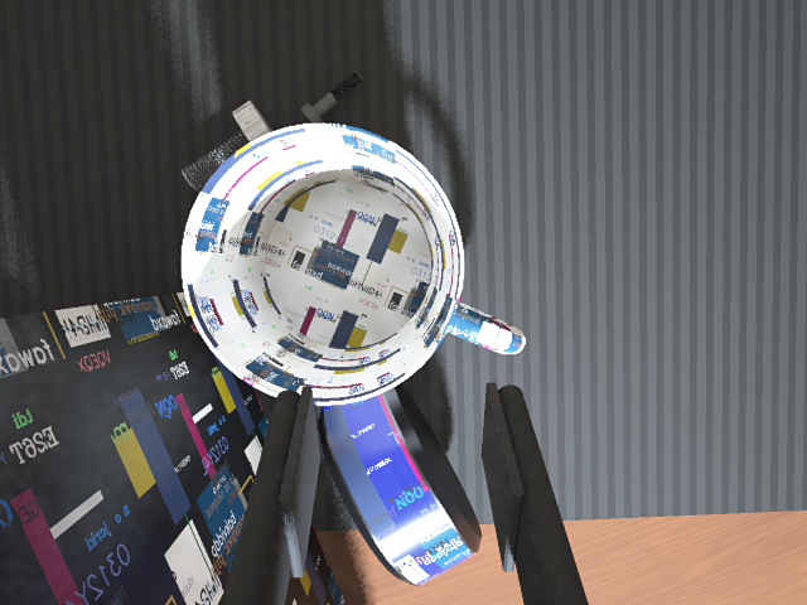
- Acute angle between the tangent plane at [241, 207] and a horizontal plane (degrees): 89
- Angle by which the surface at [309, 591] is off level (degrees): 90
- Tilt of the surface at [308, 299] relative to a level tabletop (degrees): 0
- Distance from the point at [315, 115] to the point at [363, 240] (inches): 2.4
